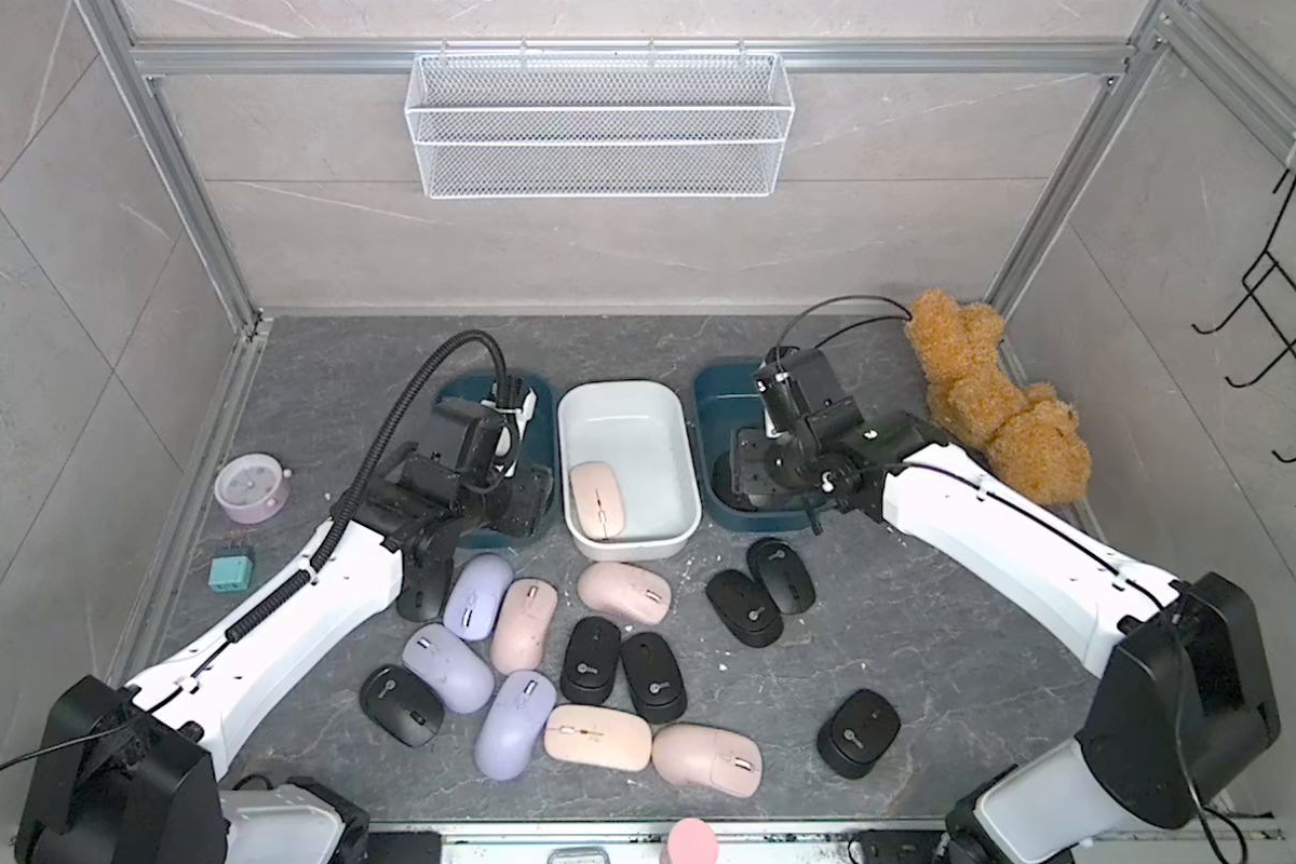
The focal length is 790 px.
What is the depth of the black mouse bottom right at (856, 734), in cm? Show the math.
Actual size ≈ 9.4 cm
Edge pixels: (826, 765), (886, 704)
Size in the image = √((886 − 826)² + (765 − 704)²) = 86 px
Distance = focal length × actual size / size in the image = 790 × 9.4 / 86 = 86.3 cm
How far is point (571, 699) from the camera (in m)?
0.845
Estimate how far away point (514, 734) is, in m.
0.815
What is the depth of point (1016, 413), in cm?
100.0
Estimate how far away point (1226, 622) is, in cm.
44.2
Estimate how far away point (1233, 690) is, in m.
0.451
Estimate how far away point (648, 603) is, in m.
0.906
